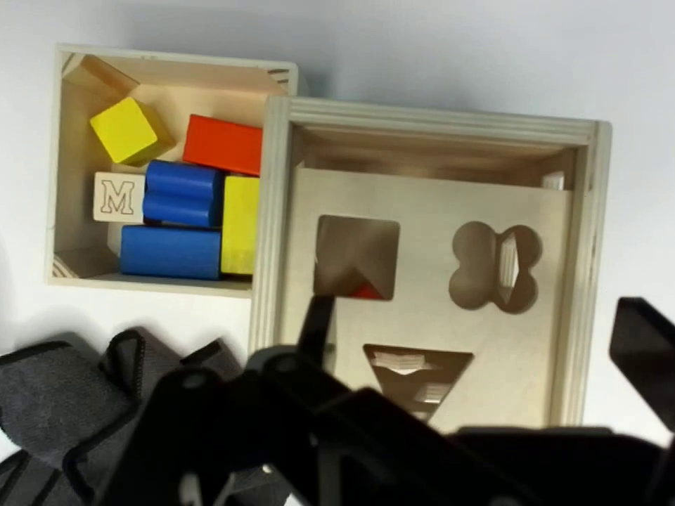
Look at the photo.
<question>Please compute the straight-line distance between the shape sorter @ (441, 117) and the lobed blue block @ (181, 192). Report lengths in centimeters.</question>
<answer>18.6 centimeters</answer>
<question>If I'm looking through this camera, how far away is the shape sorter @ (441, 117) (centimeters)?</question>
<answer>18.7 centimeters</answer>
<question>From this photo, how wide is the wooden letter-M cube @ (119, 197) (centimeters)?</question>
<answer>2.9 centimeters</answer>
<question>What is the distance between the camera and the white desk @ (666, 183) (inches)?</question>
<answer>13.9 inches</answer>
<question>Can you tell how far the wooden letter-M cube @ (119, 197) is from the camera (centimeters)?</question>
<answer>31.1 centimeters</answer>
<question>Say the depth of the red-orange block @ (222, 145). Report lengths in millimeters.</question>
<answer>310 millimeters</answer>
